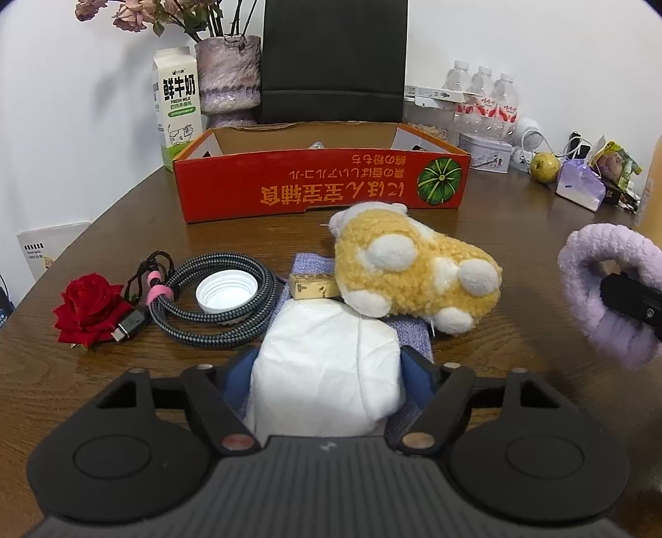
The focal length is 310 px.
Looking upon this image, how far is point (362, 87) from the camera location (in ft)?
1.53

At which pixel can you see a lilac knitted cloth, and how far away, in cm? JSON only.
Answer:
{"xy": [410, 335], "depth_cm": 17.0}

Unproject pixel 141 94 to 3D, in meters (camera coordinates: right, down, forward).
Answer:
(-0.431, -0.417, 0.519)

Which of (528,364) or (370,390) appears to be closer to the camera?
(370,390)

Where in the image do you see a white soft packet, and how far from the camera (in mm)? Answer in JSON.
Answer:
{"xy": [327, 352], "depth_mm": 140}

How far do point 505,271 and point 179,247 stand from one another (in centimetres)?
30.2

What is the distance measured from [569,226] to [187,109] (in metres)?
0.65

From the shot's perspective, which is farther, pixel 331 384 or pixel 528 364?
pixel 528 364

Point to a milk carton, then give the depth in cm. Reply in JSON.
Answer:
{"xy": [176, 108], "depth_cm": 42.4}

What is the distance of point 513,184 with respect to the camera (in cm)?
47.9

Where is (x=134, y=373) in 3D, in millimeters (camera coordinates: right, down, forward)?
(-63, 32, 82)

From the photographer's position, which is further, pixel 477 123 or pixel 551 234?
pixel 477 123

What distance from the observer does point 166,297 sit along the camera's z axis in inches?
7.24

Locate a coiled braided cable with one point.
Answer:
(213, 318)

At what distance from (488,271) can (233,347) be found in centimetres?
14.9

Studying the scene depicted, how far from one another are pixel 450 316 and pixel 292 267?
0.13 meters

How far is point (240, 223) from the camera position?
0.30 m

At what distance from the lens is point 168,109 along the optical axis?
1.367 ft

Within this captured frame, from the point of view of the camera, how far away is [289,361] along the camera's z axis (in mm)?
134

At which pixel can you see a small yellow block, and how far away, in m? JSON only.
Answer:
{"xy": [313, 286], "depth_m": 0.185}

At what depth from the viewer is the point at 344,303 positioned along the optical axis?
17.4 cm

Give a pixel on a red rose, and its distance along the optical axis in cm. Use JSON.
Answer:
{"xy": [89, 313], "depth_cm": 15.1}

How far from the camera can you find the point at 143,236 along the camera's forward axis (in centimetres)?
28.5
